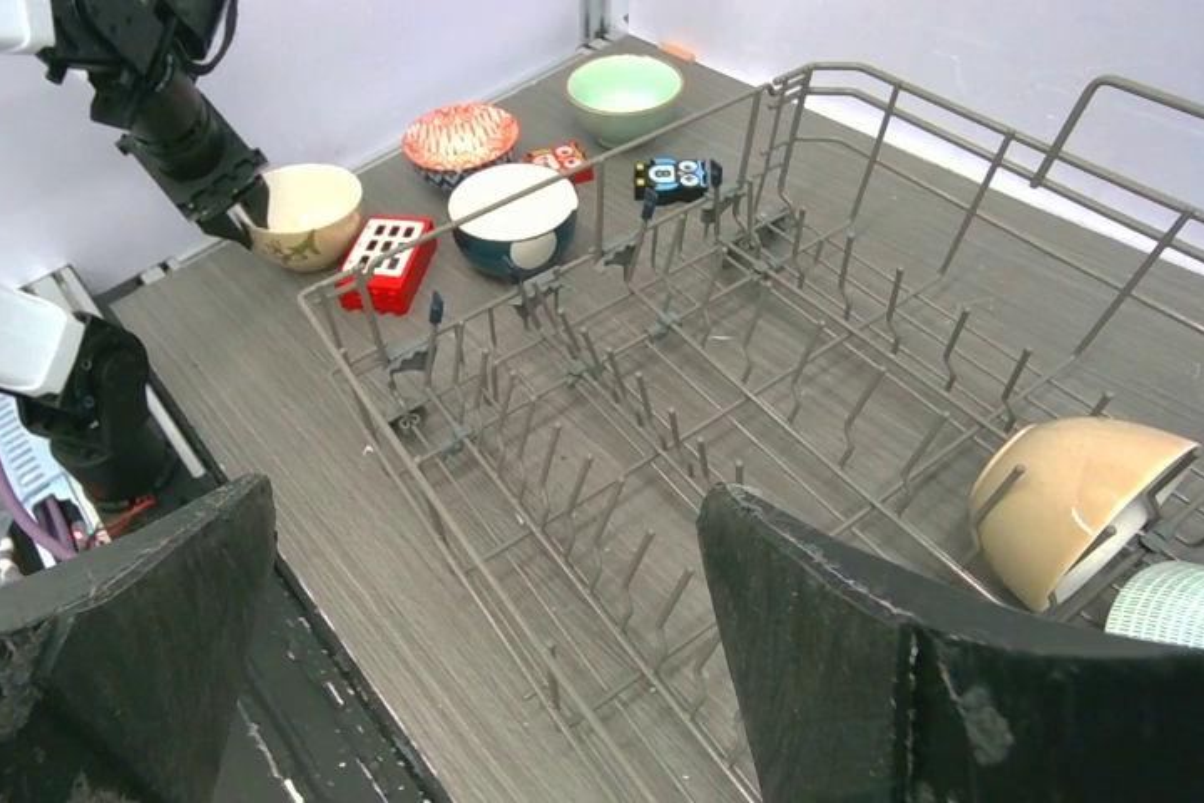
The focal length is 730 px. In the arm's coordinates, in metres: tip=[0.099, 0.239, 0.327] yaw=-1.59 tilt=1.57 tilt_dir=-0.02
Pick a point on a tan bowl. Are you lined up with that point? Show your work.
Tan bowl: pixel (1106, 464)
Where the gripper would land if it went straight down: below the picture
Error right in the picture ≈ 0.282 m
Error up in the picture ≈ 0.123 m
Picture right, in the arm's axes = (cos(yaw), sin(yaw)) = (cos(-1.59), sin(-1.59)) = (-0.019, -1.000)
Picture up, in the arm's axes = (-sin(yaw), cos(yaw)) = (1.000, -0.019)
Move = error right × picture right + error up × picture up = 0.282 × (-0.019, -1.000) + 0.123 × (1.000, -0.019) = (0.118, -0.284) m
Target = tip + move = (0.099, 0.239) + (0.118, -0.284) = (0.217, -0.045) m
Length of the move = √(0.118² + (-0.284)²) = 0.308 m
Lined up (within 0.02 m)? 0.308 ≥ 0.02, so no
